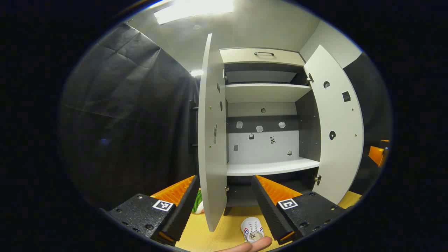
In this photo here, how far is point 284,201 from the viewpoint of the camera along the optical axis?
0.198 ft
